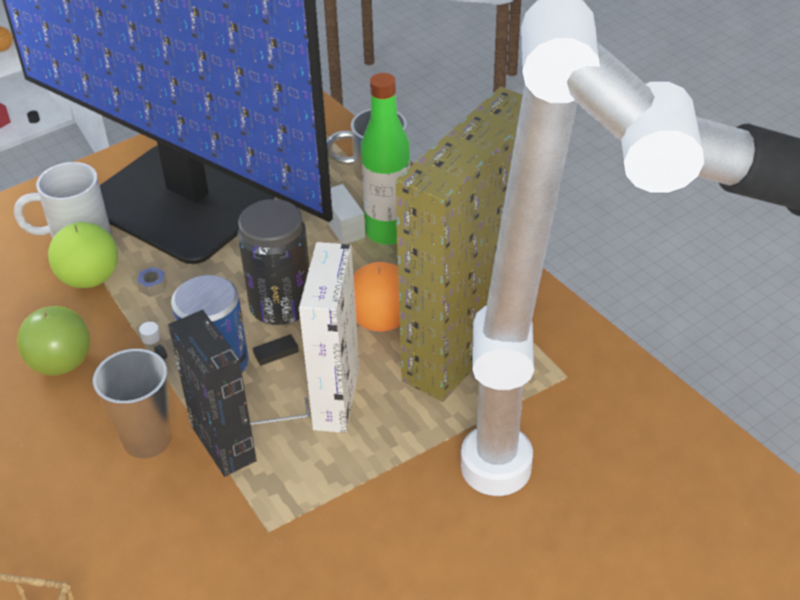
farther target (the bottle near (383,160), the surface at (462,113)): the surface at (462,113)
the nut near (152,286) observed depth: 1.45 m
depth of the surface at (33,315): 1.34 m
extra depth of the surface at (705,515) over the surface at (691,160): 0.36 m
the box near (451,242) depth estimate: 1.17 m
